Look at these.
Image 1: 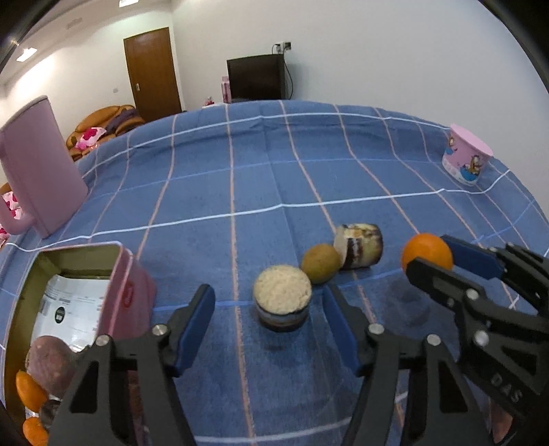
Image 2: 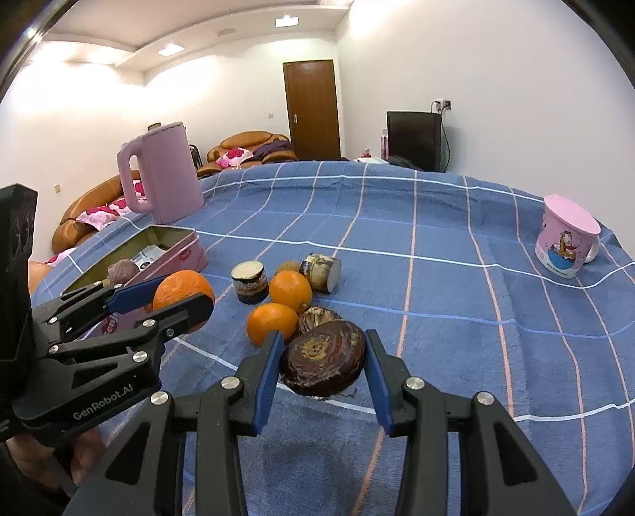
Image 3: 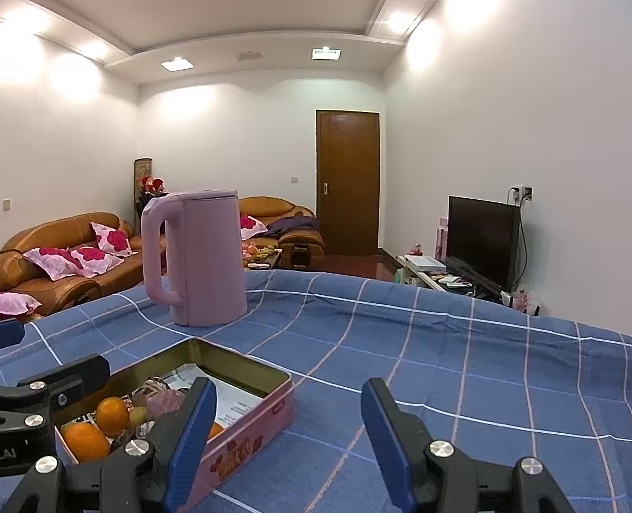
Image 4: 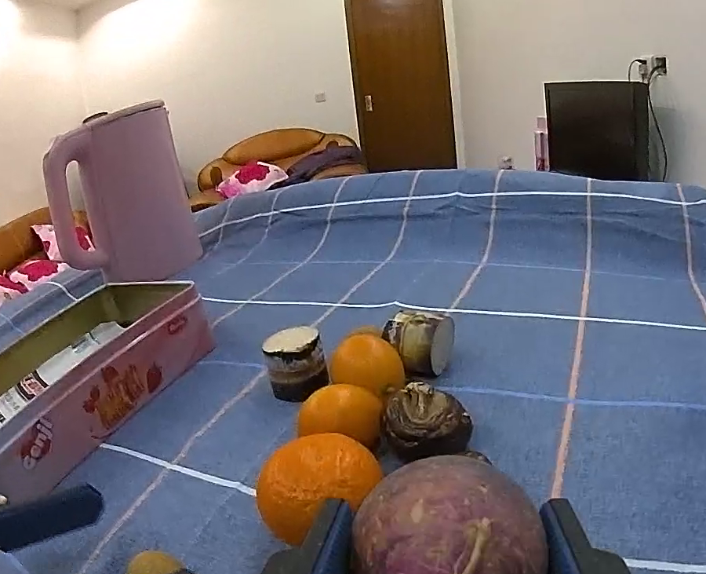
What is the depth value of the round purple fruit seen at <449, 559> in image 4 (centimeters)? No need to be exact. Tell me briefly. Its depth is about 8 cm.
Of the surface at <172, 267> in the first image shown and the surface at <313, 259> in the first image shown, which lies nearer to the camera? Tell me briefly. The nearer one is the surface at <313, 259> in the first image shown.
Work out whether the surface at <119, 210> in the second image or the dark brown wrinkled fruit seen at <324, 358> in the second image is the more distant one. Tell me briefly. The surface at <119, 210> in the second image is the farther one.
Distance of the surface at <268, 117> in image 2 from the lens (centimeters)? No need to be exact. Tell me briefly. Roughly 354 cm from the viewpoint.
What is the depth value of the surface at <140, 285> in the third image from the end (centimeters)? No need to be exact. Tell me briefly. Around 14 cm.
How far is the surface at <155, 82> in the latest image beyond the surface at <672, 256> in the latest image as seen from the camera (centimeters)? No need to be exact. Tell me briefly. The surface at <155, 82> in the latest image sits 371 cm further back.
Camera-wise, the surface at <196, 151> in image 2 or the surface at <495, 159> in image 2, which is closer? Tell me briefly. The surface at <495, 159> in image 2 is closer to the camera.
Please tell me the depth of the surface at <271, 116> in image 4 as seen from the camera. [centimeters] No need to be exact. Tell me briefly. It's roughly 424 cm from the lens.
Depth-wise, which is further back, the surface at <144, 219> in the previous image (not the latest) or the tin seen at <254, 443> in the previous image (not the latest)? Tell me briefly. Looks like the surface at <144, 219> in the previous image (not the latest).
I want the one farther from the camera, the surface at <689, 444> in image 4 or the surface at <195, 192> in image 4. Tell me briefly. The surface at <195, 192> in image 4, by depth.
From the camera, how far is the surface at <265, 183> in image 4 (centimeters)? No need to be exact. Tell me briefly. It's about 356 cm away.
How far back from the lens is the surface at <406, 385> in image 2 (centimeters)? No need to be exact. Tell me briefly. It's about 7 cm away.
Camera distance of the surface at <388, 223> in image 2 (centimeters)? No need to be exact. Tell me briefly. Approximately 34 cm.
